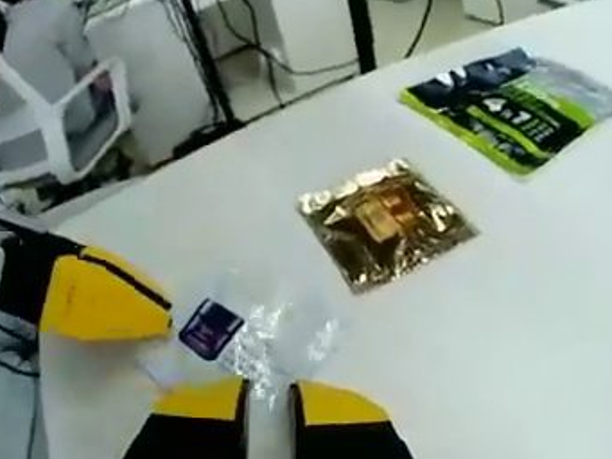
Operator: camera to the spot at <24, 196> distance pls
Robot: 1.00 m
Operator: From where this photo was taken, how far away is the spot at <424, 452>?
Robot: 0.10 m
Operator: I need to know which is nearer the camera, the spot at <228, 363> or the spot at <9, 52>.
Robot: the spot at <228, 363>
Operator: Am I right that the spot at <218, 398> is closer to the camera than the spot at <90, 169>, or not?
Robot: yes
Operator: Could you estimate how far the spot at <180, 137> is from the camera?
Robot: 1.51 m
